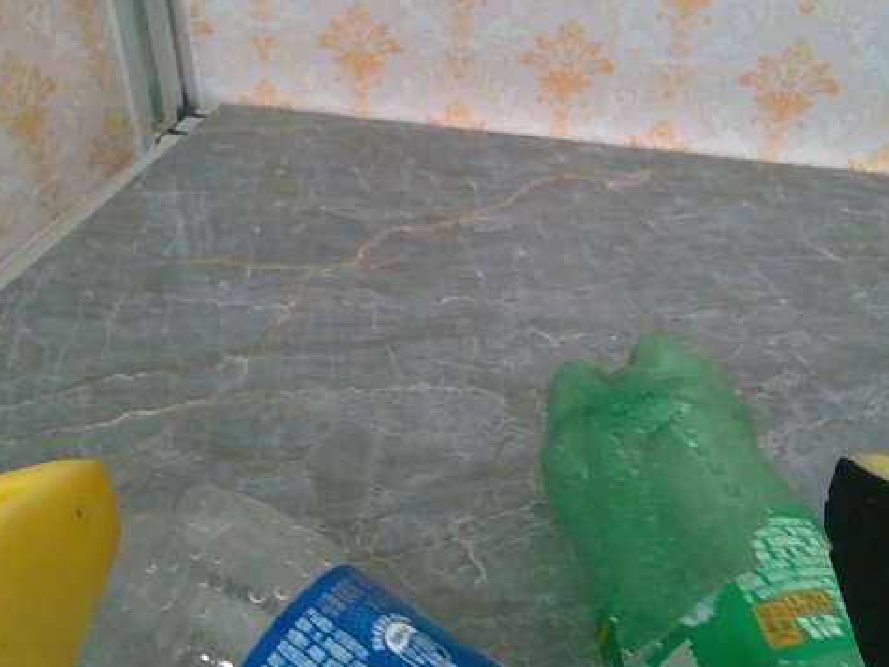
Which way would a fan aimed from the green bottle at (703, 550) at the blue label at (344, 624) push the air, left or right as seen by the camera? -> left
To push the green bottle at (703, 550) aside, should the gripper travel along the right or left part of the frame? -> right
